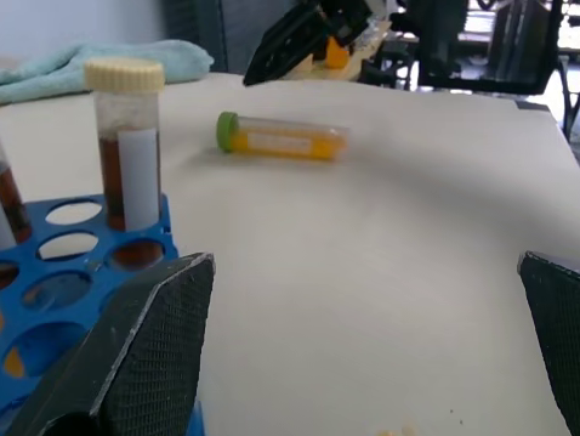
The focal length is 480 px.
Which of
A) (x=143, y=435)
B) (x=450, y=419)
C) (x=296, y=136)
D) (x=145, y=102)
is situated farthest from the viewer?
(x=296, y=136)

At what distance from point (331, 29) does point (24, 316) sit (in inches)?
11.30

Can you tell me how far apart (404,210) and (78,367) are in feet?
0.996

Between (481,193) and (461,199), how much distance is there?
2.1cm

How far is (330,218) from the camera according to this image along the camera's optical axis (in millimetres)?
337

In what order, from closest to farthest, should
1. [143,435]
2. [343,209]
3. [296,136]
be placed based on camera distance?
[143,435], [343,209], [296,136]

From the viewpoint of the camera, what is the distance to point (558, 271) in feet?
0.269

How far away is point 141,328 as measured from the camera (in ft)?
0.226

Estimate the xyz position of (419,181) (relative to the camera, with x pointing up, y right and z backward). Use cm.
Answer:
(2.9, 10.5, -38.5)

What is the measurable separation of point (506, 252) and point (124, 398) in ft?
0.940

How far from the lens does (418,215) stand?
13.36 inches

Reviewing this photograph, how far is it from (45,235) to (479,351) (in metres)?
0.223

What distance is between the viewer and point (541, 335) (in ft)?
0.291

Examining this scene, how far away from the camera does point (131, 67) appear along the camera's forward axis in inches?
8.69

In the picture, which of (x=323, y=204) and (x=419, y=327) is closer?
(x=419, y=327)

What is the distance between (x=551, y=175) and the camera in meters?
0.395

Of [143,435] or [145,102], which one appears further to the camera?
[145,102]

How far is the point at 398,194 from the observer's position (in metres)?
0.365

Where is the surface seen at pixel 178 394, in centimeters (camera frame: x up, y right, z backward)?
(-2.9, -1.8, -8.0)

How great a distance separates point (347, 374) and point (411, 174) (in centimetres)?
22.2

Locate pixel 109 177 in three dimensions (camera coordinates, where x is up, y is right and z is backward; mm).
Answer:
(19, -87, -238)

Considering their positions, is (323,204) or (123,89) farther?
(323,204)

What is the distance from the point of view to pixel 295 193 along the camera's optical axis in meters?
0.369
